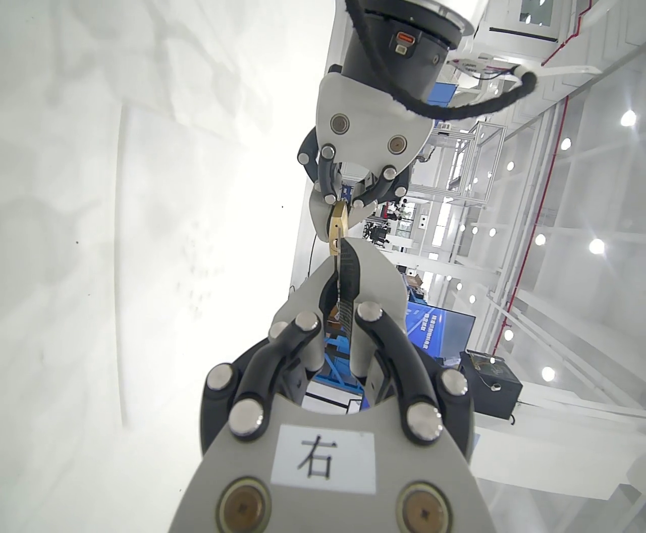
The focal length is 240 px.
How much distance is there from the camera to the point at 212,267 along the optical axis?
0.973 feet

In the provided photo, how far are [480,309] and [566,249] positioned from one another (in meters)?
2.262

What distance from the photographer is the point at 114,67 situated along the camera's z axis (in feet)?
0.488

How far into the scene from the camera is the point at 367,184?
185 mm

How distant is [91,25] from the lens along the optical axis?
12.7cm

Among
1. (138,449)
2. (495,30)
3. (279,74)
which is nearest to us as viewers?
(138,449)

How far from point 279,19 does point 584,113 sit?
6.062 meters

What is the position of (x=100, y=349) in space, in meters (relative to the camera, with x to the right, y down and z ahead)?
(-0.189, 0.078, 0.187)

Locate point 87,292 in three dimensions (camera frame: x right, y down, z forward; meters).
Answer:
(-0.181, 0.028, 0.169)

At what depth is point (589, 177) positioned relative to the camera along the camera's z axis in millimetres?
3530

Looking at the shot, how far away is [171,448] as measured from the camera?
0.962 feet

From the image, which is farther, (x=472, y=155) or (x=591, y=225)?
(x=591, y=225)

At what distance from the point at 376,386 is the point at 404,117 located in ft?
0.471

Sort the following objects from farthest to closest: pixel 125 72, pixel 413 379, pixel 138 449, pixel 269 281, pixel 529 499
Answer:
pixel 529 499 > pixel 269 281 > pixel 138 449 > pixel 125 72 > pixel 413 379

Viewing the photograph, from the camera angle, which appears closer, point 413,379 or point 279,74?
point 413,379

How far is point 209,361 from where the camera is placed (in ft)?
1.099

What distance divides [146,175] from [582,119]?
6.241 metres

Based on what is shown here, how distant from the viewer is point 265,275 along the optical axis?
43.8cm

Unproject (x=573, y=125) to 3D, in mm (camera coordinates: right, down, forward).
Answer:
(4496, -2370, 4009)

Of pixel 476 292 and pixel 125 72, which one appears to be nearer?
pixel 125 72

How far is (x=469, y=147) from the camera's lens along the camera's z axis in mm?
3130

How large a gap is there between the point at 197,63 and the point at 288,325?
257 mm

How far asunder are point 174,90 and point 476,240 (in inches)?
281.35
